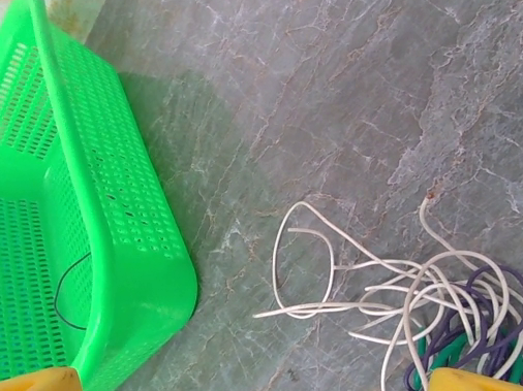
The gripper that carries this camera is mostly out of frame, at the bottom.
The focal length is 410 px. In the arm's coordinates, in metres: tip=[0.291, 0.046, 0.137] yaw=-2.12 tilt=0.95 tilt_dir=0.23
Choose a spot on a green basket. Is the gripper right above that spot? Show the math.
Green basket: at (125, 188)
Going straight down, the gripper lands at: (433, 347)
Offset right in the image ≈ -0.187 m
Offset up in the image ≈ 0.098 m
Image right, in the arm's axes = (cos(yaw), sin(yaw)) = (cos(-2.12), sin(-2.12)) = (-0.522, -0.853)
Image up, in the arm's axes = (-sin(yaw), cos(yaw)) = (0.853, -0.522)
Move = offset right × image right + offset up × image up = -0.187 × (-0.522, -0.853) + 0.098 × (0.853, -0.522) = (0.181, 0.108) m
Target = tip + move = (0.291, 0.046) + (0.181, 0.108) = (0.472, 0.154) m
Length of the move = √(0.181² + 0.108²) = 0.211 m
Lined up (within 0.02 m)? 0.211 ≥ 0.02, so no
